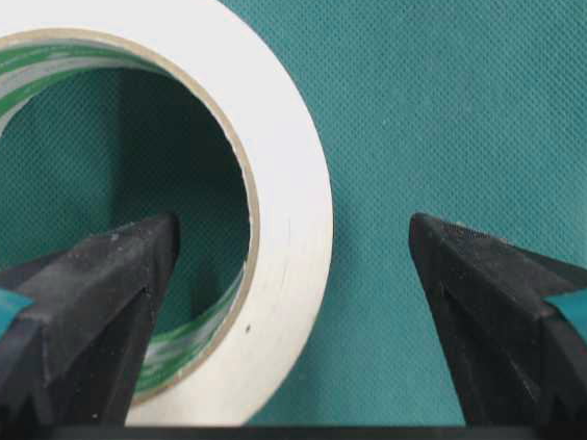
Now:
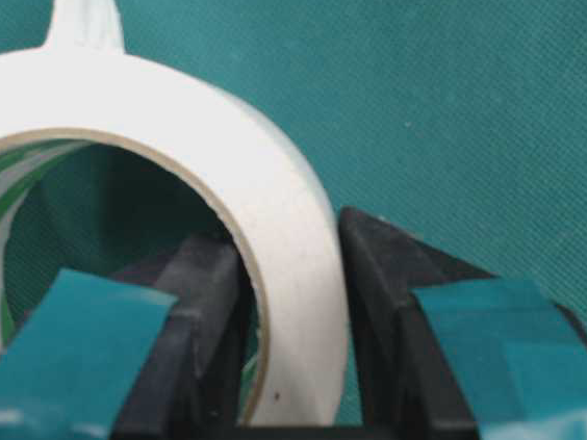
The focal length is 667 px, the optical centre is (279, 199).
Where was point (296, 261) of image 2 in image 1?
[300, 211]
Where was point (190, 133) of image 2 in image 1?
[223, 86]
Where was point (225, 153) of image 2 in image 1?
[251, 107]
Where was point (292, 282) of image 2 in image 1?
[295, 229]
